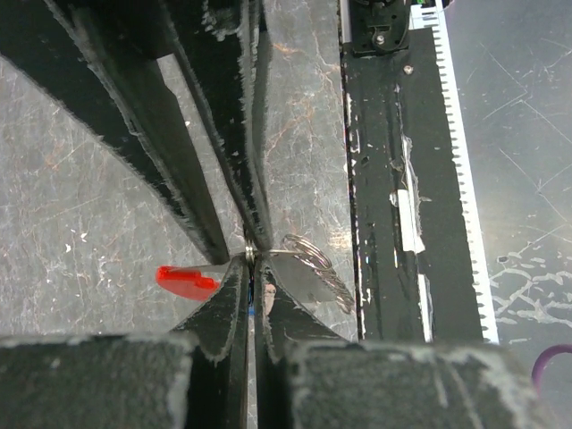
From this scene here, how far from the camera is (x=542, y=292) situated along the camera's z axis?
39.3 centimetres

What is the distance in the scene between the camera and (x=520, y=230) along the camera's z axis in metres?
0.414

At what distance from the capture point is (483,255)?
410 mm

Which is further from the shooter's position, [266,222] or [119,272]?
[119,272]

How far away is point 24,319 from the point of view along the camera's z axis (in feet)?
1.454

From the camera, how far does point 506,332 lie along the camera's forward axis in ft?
1.265

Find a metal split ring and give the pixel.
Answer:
(312,255)

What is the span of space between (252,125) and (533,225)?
40.8 centimetres

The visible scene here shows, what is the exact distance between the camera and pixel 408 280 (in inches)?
16.21

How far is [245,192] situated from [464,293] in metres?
0.354

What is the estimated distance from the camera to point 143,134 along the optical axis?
0.316 feet

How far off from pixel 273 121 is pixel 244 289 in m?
0.401

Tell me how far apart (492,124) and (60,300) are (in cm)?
54.7

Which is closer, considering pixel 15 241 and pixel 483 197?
pixel 483 197

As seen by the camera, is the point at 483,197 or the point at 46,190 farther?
the point at 46,190

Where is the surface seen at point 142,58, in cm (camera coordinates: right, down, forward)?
(-4.3, -4.7, 11.3)

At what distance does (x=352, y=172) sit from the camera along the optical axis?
457 millimetres

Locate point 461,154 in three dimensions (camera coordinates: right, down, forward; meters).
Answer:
(0.195, -0.067, 0.446)
